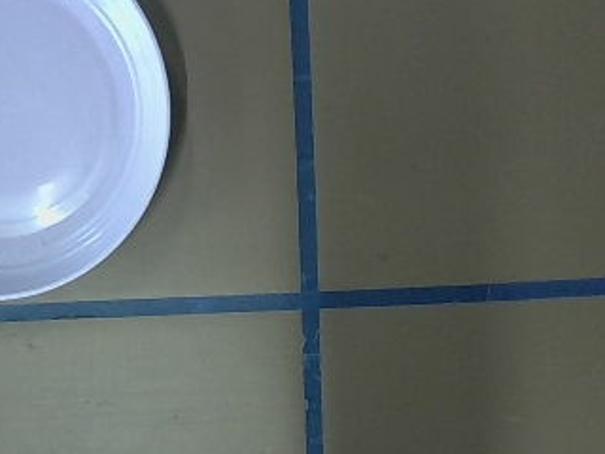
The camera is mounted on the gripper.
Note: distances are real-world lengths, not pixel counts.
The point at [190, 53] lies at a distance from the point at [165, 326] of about 15.1 centimeters.
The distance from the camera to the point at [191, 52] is 47.2 centimeters.
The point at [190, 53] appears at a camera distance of 47.2 centimeters.
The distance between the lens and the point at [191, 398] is 49.3 centimeters.
